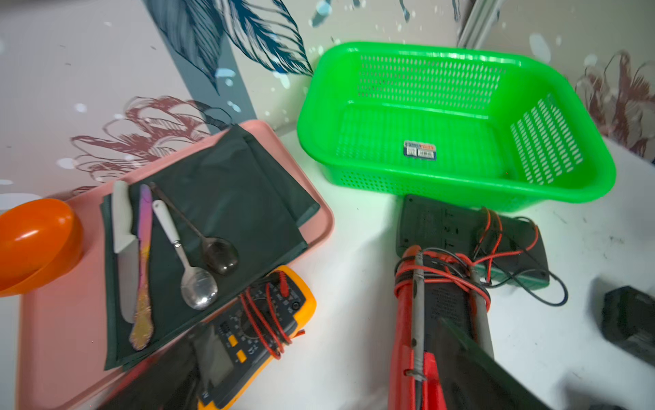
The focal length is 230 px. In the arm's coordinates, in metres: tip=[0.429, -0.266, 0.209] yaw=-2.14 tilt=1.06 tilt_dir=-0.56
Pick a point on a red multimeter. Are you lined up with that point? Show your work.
Red multimeter: pixel (400, 337)
Spot straight below the gripper: (327, 353)
Error right in the picture: about 0.066 m
Error up in the picture: about 0.008 m
Picture right, in the arm's axes = (cos(yaw), sin(yaw)) = (cos(-2.14), sin(-2.14)) = (-0.539, -0.842)
Picture up, in the arm's axes = (-sin(yaw), cos(yaw)) = (0.842, -0.539)
Move = error right * picture right + error up * picture up = 0.066 * (-0.539, -0.842) + 0.008 * (0.842, -0.539) = (-0.029, -0.060) m
Target = tip + move = (0.429, -0.266) + (-0.029, -0.060) = (0.400, -0.326) m
Distance to move = sqrt((-0.029)^2 + (-0.060)^2) = 0.067 m
Lined up (within 0.02 m)? 0.067 >= 0.02, so no
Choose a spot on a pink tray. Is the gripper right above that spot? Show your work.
Pink tray: pixel (63, 337)
Spot straight below the gripper: (327, 353)
Error right in the picture: about -0.305 m
Error up in the picture: about 0.015 m
Picture right, in the arm's axes = (cos(yaw), sin(yaw)) = (cos(-2.14), sin(-2.14)) = (-0.539, -0.842)
Picture up, in the arm's axes = (-sin(yaw), cos(yaw)) = (0.842, -0.539)
Move = error right * picture right + error up * picture up = -0.305 * (-0.539, -0.842) + 0.015 * (0.842, -0.539) = (0.177, 0.249) m
Target = tip + move = (0.429, -0.266) + (0.177, 0.249) = (0.606, -0.017) m
Distance to move = sqrt(0.177^2 + 0.249^2) = 0.305 m
Lined up (within 0.02 m)? 0.305 >= 0.02, so no
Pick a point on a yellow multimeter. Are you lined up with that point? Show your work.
Yellow multimeter: pixel (255, 319)
Spot straight below the gripper: (327, 353)
Error right in the picture: about -0.071 m
Error up in the picture: about 0.025 m
Picture right, in the arm's axes = (cos(yaw), sin(yaw)) = (cos(-2.14), sin(-2.14)) = (-0.539, -0.842)
Picture up, in the arm's axes = (-sin(yaw), cos(yaw)) = (0.842, -0.539)
Move = error right * picture right + error up * picture up = -0.071 * (-0.539, -0.842) + 0.025 * (0.842, -0.539) = (0.059, 0.046) m
Target = tip + move = (0.429, -0.266) + (0.059, 0.046) = (0.488, -0.220) m
Distance to move = sqrt(0.059^2 + 0.046^2) = 0.075 m
Lined up (within 0.02 m)? 0.075 >= 0.02, so no
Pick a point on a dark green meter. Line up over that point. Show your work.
Dark green meter: pixel (443, 227)
Spot straight below the gripper: (327, 353)
Error right in the picture: about 0.153 m
Error up in the picture: about 0.128 m
Picture right, in the arm's axes = (cos(yaw), sin(yaw)) = (cos(-2.14), sin(-2.14)) = (-0.539, -0.842)
Picture up, in the arm's axes = (-sin(yaw), cos(yaw)) = (0.842, -0.539)
Move = error right * picture right + error up * picture up = 0.153 * (-0.539, -0.842) + 0.128 * (0.842, -0.539) = (0.025, -0.198) m
Target = tip + move = (0.429, -0.266) + (0.025, -0.198) = (0.454, -0.464) m
Distance to move = sqrt(0.025^2 + (-0.198)^2) = 0.200 m
Lined up before moving (within 0.02 m)? 0.200 >= 0.02, so no
